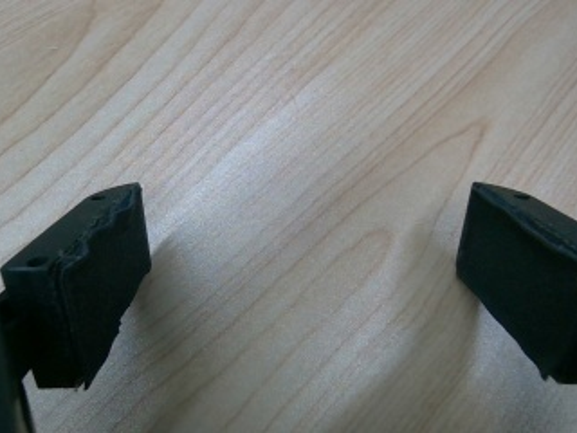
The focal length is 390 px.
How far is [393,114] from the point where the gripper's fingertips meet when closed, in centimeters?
4.3

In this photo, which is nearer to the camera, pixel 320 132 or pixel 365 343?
pixel 365 343

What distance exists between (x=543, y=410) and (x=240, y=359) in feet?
0.23

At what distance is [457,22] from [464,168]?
0.06 meters

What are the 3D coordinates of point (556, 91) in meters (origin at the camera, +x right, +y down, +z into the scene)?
(0.086, -0.040, 0.128)

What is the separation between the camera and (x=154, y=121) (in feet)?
0.39

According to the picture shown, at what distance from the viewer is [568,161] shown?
11.7 cm

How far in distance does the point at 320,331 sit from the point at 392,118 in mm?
68

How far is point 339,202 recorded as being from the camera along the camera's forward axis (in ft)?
0.36

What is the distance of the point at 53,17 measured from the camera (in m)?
0.13

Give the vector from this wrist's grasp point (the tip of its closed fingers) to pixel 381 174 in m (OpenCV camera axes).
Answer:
(0.020, -0.014, 0.001)

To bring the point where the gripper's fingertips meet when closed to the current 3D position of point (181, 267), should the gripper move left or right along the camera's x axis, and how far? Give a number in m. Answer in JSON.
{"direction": "left", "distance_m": 0.034}

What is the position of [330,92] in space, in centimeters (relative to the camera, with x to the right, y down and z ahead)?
(1.3, -3.9, 12.4)

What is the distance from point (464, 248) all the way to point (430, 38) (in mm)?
81

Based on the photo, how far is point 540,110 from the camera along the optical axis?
0.12 meters

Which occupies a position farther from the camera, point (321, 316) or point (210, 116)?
point (210, 116)

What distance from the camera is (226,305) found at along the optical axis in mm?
96

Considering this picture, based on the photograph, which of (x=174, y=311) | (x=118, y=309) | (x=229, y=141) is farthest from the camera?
(x=229, y=141)

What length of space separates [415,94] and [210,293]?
0.288 ft

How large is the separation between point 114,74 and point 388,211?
96mm

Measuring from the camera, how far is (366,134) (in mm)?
118

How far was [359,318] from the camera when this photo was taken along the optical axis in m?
0.10

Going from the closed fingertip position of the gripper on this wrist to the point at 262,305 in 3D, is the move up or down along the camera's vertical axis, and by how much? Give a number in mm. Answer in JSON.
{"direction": "down", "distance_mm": 20}

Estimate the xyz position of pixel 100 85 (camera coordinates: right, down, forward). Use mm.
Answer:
(-60, -42, 123)

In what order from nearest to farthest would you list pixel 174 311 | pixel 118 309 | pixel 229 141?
pixel 118 309 < pixel 174 311 < pixel 229 141

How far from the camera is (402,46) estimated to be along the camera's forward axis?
0.13 meters

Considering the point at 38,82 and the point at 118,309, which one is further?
the point at 38,82
